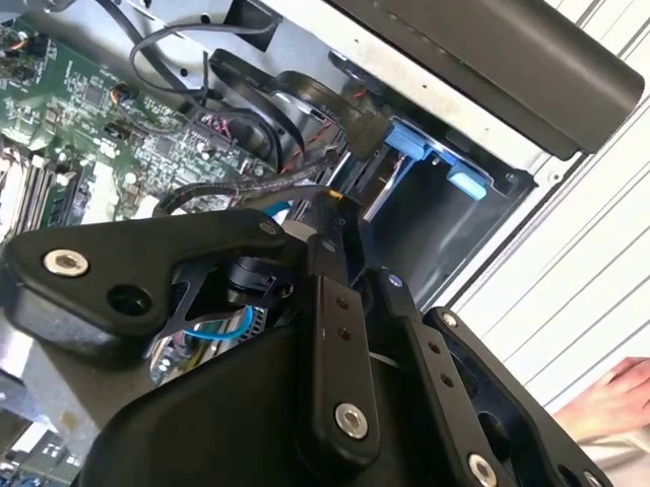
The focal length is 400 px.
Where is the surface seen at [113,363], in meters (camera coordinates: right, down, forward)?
(-0.036, 0.021, 0.067)

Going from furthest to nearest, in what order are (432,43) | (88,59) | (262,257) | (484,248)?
1. (88,59)
2. (484,248)
3. (432,43)
4. (262,257)

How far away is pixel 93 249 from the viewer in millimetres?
75

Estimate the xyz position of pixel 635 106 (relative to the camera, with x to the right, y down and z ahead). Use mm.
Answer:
(111, -49, 142)

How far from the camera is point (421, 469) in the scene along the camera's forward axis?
7.2 cm

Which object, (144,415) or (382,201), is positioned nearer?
(144,415)

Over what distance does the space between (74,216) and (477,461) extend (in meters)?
0.372

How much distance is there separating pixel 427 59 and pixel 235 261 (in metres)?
0.097

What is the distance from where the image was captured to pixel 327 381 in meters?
0.071

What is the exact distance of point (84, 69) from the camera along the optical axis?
0.295 metres

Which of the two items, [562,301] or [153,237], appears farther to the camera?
[562,301]

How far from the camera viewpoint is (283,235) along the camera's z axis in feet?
0.385

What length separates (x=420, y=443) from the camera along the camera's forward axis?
7.6 cm

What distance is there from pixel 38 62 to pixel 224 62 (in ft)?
0.715

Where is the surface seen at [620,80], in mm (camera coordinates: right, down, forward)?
(105, -57, 141)

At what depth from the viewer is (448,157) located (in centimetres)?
18.1

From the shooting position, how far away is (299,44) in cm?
20.6

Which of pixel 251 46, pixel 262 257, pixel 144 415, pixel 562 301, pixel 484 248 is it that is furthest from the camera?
pixel 562 301

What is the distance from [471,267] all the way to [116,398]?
0.150m

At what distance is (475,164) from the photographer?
0.169m

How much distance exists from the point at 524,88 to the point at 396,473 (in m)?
0.131

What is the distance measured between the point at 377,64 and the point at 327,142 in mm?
76

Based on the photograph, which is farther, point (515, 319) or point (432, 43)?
point (515, 319)
